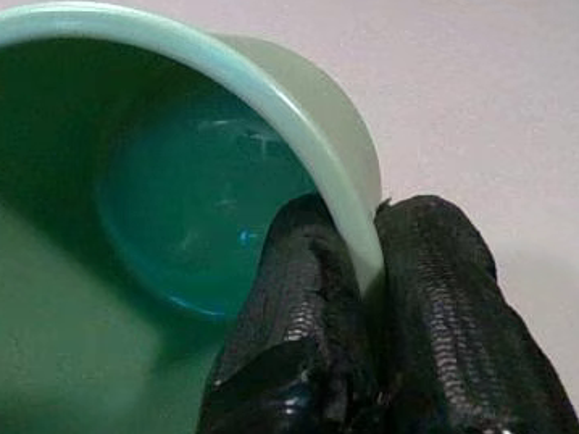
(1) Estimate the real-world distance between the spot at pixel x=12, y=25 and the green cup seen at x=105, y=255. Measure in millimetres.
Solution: Around 86mm, point to point.
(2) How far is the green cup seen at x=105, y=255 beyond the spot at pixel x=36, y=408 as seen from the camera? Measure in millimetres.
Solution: 40mm behind.
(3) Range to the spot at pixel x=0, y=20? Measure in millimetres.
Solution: I'd estimate 78mm.
